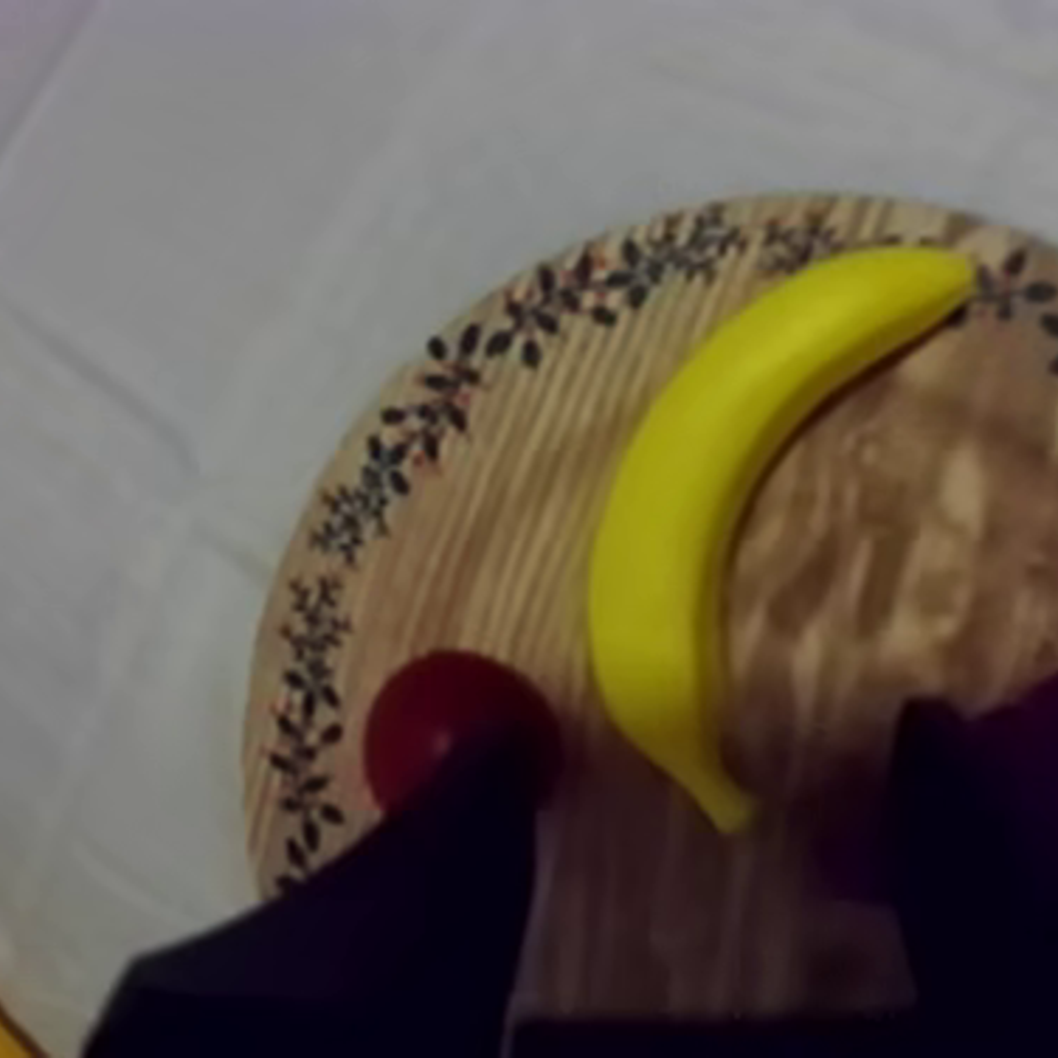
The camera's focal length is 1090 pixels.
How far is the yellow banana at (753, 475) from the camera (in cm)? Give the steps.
Real size ≈ 14.0 cm
Endpoints: (639, 748), (846, 255)
Size in the image = √((846 − 639)² + (748 − 255)²) = 535 px
Depth = focal length × real size / size in the image = 1090 × 14.0 / 535 = 28.5 cm
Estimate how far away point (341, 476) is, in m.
0.322
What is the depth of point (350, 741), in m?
0.311
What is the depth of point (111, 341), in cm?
37.1
